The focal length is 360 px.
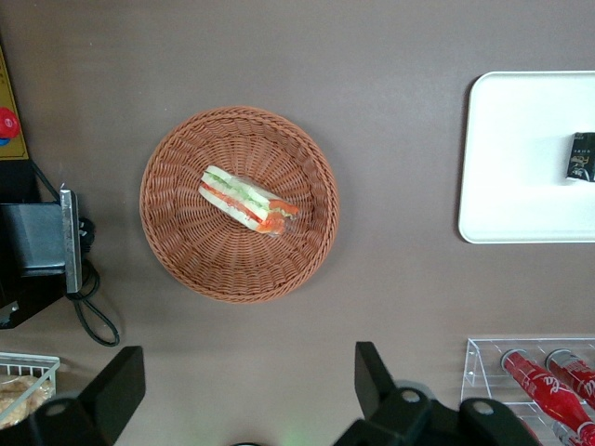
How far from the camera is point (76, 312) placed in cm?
62.9

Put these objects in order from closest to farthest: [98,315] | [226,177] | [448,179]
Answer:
[226,177], [448,179], [98,315]

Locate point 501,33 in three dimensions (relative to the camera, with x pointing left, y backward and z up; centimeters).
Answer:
(-29.8, -53.0, 28.7)

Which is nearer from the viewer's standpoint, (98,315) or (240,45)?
(240,45)

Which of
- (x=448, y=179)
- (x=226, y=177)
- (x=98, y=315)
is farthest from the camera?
(x=98, y=315)

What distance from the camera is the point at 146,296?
622mm

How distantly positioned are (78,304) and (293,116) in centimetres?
48.4

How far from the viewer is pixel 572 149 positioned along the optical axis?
567 mm

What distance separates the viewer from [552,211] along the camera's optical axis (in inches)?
23.24

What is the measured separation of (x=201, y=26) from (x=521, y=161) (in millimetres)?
534

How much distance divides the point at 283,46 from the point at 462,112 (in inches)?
11.49

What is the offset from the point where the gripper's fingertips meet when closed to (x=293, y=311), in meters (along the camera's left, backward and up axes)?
(0.000, -0.466, -0.094)

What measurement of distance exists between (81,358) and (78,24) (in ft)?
1.81

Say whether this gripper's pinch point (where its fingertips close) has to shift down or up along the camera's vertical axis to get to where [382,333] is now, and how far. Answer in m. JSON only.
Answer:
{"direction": "down", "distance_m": 0.135}

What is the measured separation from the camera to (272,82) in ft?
1.78

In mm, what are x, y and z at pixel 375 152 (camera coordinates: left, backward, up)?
(-118, -569, 118)

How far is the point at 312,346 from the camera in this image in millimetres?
645

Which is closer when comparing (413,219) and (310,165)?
(310,165)

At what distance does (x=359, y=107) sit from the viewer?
0.55 metres

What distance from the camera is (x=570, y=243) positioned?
60.3 cm

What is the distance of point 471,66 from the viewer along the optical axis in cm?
53.9

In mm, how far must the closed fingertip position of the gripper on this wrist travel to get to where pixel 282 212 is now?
345

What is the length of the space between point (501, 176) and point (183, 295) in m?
0.56

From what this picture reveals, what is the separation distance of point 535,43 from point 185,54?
20.47 inches

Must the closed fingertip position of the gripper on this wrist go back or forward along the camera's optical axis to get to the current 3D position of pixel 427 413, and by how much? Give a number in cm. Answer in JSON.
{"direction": "back", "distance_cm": 6.5}

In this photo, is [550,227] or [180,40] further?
[550,227]

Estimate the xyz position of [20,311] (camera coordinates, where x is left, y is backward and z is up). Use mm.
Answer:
(401, -514, -121)
